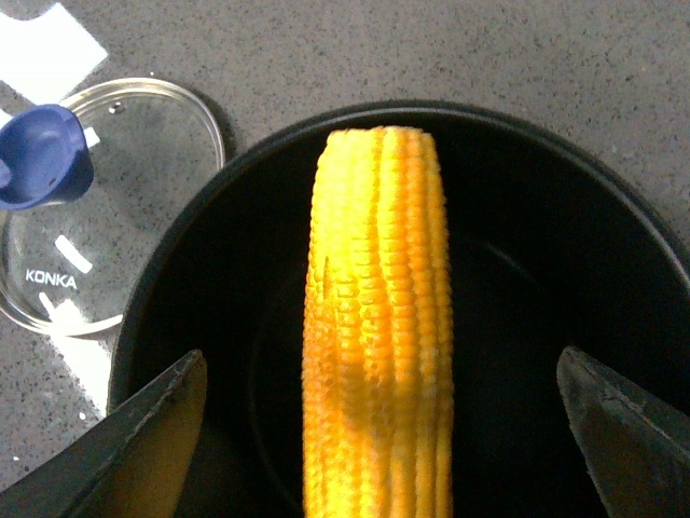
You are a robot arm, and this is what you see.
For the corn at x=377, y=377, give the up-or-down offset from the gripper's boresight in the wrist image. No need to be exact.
2 cm down
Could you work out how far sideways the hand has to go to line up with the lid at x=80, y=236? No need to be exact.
17 cm to the left
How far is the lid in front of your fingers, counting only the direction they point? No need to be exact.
15 cm
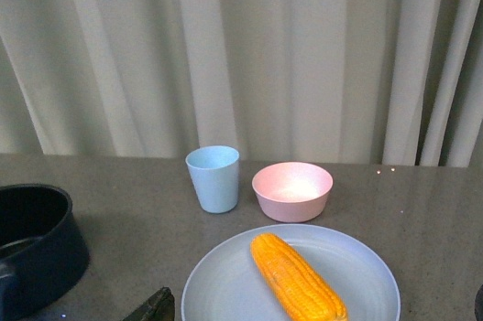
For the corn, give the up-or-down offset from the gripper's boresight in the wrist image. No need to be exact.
17 cm down
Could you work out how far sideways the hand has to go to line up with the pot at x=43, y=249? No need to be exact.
27 cm to the left
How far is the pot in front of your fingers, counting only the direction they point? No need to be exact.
24 cm
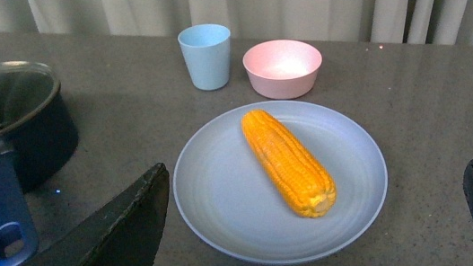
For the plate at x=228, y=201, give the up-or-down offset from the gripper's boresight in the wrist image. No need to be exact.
22 cm down
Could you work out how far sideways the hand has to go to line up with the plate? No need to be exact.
7 cm to the left
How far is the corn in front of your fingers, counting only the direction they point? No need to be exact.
18 cm
